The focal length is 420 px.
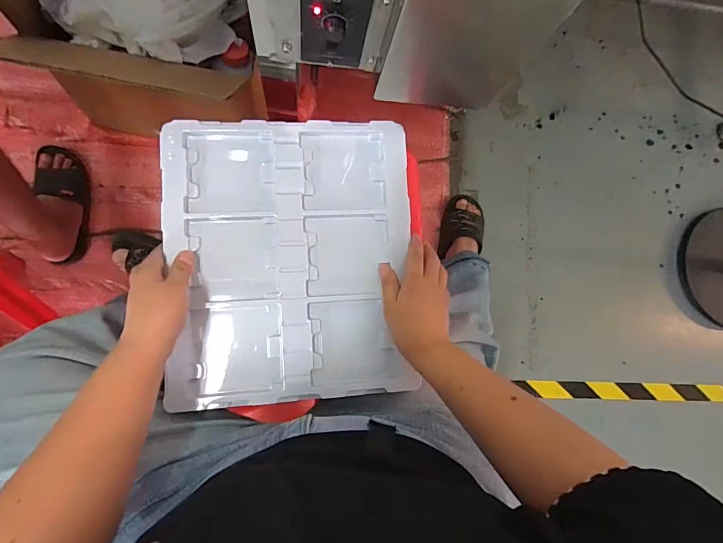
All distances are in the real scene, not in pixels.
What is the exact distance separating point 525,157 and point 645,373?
2.128ft

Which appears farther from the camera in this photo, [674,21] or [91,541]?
[674,21]

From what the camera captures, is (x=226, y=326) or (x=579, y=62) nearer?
(x=226, y=326)

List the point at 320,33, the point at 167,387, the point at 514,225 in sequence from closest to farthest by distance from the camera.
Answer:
the point at 320,33
the point at 167,387
the point at 514,225

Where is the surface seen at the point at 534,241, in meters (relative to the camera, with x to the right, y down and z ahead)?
(0.461, -0.079, 1.110)

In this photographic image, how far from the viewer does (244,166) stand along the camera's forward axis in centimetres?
47.9

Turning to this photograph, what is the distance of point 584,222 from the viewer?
44.44 inches

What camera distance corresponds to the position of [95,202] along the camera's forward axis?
92.6 centimetres

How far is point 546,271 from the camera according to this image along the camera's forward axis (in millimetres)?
1114

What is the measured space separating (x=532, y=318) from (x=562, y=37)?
2.539 feet

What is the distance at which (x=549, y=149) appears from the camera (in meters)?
1.12

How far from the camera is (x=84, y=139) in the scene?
0.90 m

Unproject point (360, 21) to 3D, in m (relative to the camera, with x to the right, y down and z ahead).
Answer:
(-0.001, -0.215, 0.359)

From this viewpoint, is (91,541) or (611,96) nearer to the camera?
(91,541)

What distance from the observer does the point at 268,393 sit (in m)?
0.46

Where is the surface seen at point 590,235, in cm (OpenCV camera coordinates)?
(62.1, -9.6, 112.8)

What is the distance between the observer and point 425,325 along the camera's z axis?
0.44 m

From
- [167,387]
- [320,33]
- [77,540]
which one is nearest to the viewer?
[77,540]

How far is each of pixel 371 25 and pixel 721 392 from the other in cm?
131.8

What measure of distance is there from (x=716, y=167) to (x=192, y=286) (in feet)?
4.83

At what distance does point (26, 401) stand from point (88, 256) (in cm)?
60.5

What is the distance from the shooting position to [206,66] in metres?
0.74

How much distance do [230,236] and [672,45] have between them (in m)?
1.36
